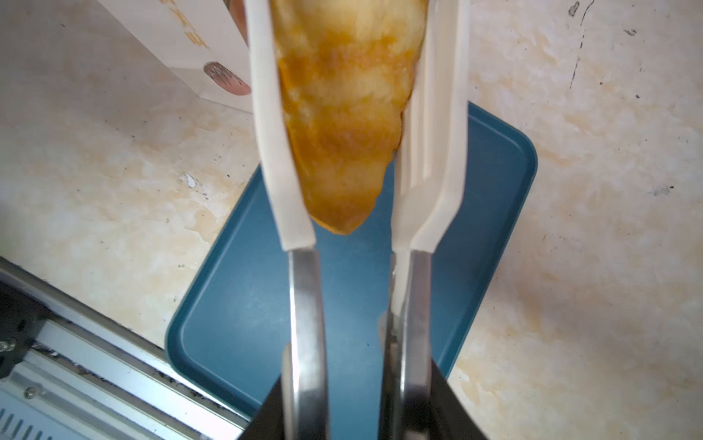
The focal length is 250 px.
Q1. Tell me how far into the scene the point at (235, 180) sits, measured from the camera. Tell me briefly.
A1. Looks like 27.5 cm.

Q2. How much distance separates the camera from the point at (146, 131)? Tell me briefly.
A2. Somewhere near 27.8 cm.

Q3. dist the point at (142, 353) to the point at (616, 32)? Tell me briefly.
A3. Roughly 65.4 cm.

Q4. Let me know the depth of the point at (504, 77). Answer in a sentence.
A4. Its depth is about 29.8 cm.

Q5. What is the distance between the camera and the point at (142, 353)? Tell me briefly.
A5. Close to 25.5 cm.

